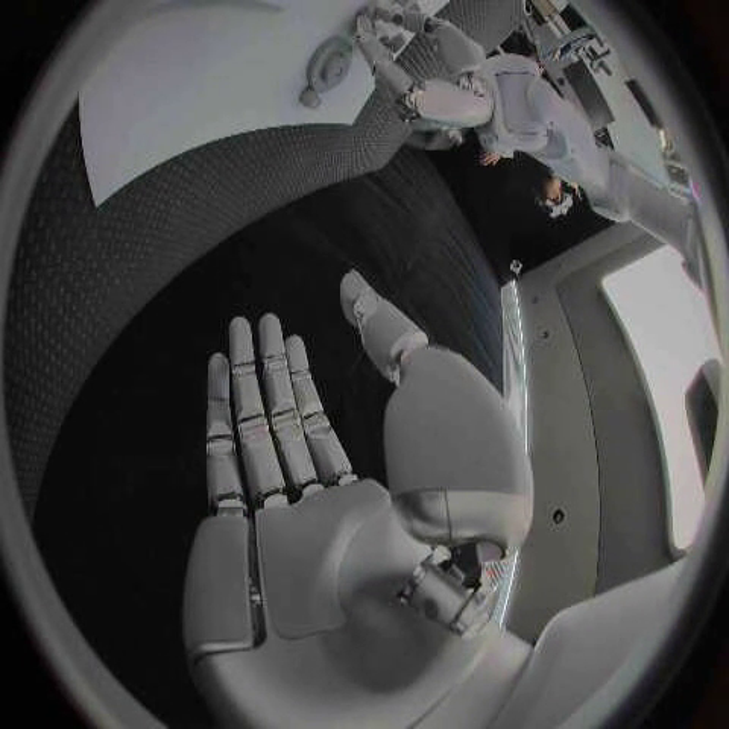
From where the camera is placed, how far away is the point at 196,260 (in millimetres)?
226

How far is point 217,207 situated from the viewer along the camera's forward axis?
194 mm

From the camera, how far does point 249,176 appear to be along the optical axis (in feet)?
0.670

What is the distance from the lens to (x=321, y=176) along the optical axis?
0.373 meters

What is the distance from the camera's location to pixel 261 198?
26.5cm

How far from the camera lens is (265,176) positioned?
22.9 centimetres

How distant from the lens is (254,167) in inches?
7.79

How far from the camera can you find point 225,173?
0.165m

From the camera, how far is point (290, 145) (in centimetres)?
21.7
